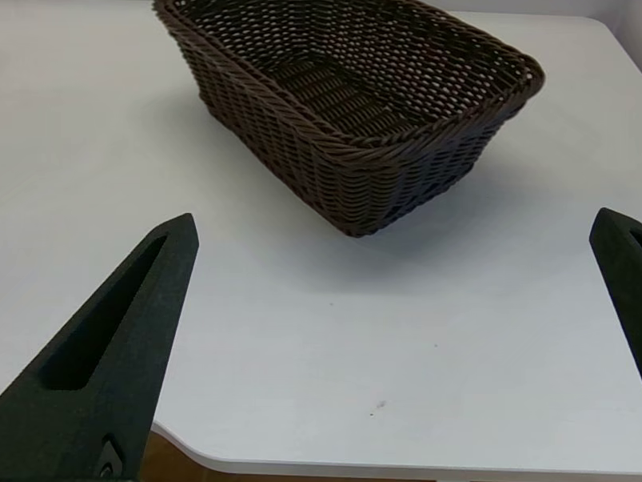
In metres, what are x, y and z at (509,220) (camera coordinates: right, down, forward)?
(0.145, -0.015, 0.387)

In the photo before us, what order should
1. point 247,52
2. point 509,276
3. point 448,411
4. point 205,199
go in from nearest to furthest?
1. point 448,411
2. point 509,276
3. point 205,199
4. point 247,52

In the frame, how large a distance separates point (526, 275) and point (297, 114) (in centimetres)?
18.7

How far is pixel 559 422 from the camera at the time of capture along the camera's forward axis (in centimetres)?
26.8

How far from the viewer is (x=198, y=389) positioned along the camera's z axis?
288 millimetres

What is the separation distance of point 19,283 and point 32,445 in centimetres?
32.0

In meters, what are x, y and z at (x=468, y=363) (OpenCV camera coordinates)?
(0.087, 0.072, 0.297)

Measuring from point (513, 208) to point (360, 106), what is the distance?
0.592ft

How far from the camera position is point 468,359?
11.75 inches

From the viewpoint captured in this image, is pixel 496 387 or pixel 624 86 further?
pixel 624 86

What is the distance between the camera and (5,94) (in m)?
0.530

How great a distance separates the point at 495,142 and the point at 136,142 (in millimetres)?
322

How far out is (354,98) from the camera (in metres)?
0.502

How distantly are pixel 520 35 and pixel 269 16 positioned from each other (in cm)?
32.3

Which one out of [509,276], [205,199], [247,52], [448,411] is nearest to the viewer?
[448,411]

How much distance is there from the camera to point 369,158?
0.994 feet

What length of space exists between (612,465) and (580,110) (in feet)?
1.214

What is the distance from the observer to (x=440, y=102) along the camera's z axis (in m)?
0.452

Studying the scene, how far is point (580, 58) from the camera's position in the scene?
0.592m

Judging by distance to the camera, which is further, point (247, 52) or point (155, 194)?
point (247, 52)

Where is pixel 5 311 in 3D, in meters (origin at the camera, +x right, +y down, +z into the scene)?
(-0.196, 0.044, 0.329)

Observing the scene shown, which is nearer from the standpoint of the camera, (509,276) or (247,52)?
(509,276)

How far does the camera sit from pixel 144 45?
0.612 meters
